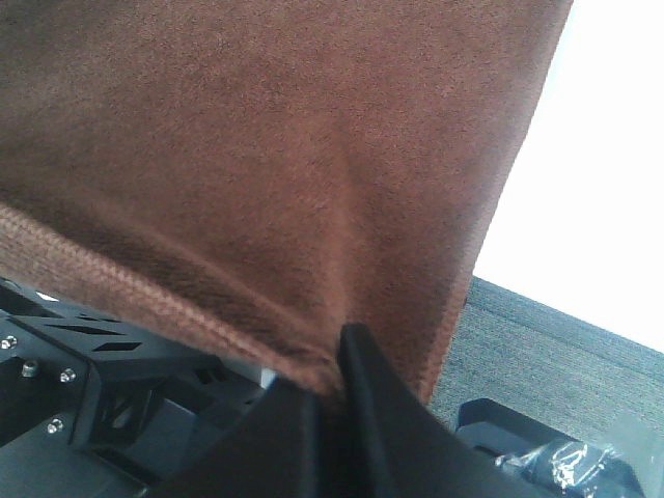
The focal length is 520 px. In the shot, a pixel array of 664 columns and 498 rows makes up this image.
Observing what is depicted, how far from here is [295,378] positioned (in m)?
0.09

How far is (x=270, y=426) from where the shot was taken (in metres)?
0.08

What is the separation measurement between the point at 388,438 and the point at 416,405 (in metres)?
0.01

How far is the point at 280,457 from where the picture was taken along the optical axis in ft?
0.22

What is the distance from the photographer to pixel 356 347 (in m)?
0.10

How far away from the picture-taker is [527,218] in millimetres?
245

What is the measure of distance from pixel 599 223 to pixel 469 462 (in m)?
0.20

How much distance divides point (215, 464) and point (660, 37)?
0.24m

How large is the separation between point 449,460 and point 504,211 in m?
0.20

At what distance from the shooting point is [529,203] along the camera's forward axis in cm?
24.4

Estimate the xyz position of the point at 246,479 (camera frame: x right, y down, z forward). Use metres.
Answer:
(-0.010, 0.030, 0.063)

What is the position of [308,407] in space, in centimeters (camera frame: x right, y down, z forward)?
(-0.4, 2.8, 8.3)

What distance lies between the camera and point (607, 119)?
230 millimetres

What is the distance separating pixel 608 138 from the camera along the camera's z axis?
23.1cm

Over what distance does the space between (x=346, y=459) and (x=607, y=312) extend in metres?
0.20

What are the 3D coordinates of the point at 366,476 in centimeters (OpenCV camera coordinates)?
(0.5, 3.3, 6.9)

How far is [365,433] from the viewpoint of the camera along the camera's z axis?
76 millimetres
